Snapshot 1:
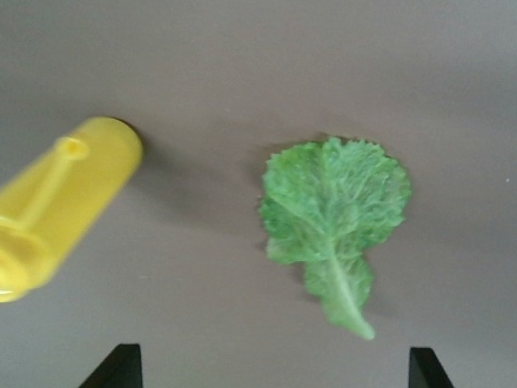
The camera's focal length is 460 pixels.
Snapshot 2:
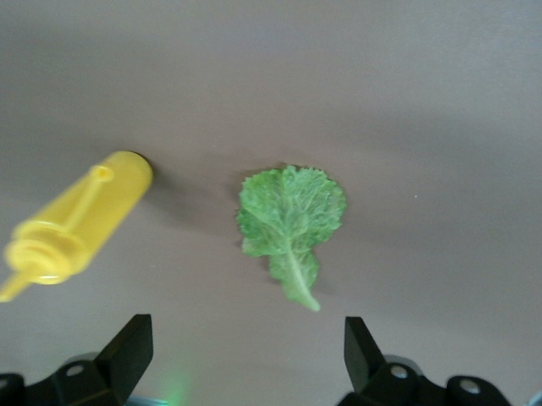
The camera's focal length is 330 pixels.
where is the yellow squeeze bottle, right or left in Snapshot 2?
left
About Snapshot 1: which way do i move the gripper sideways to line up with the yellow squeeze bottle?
left
